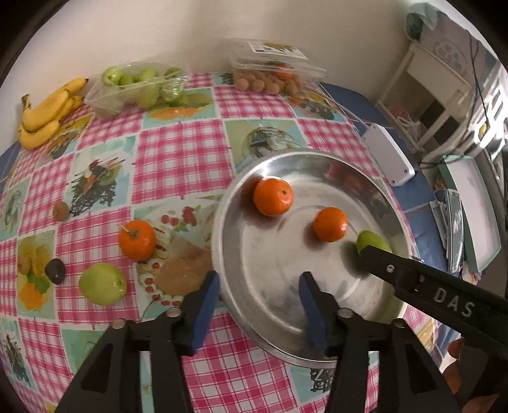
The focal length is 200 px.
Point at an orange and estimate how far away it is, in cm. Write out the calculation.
Pixel: (272, 197)
Edges: (253, 196), (293, 196)
Size in the image = 293 - 253 = 40 px
Real size ≈ 3.9 cm
Depth = focal length × real size / size in the image = 200 × 3.9 / 40 = 19.5 cm
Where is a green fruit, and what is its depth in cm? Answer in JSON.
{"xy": [367, 237], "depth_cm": 18.7}
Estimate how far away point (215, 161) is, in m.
0.222
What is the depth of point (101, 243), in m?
0.158
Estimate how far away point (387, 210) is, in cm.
21.2
